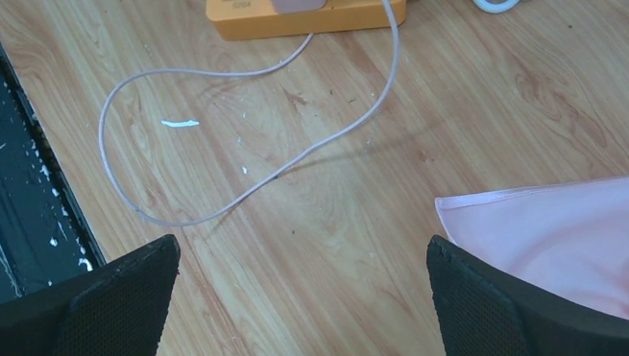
Prompt: Can you tell how far pixel (186, 258) is from the camera?
Response: approximately 32.7 centimetres

Prompt: Is the gap between the camera and pixel (225, 206) smaller than 20 centimetres? Return a boolean.
Response: false

Prompt: Distance of pixel (311, 160) from camera < 67 centimetres? Return a boolean.
Response: true

Prompt: What is the distance between the camera and pixel (492, 145)?
Response: approximately 31.4 centimetres

Prompt: What's the depth to pixel (516, 240)?
Response: approximately 29.3 centimetres

Prompt: What is the distance between the camera and pixel (5, 325)?
Response: approximately 6.9 centimetres

Prompt: What's the range from the camera to pixel (179, 16)?
Response: approximately 37.2 centimetres

Prompt: How far apart are pixel (516, 240) and pixel (225, 206) in real space, point to point?
Response: approximately 22.1 centimetres

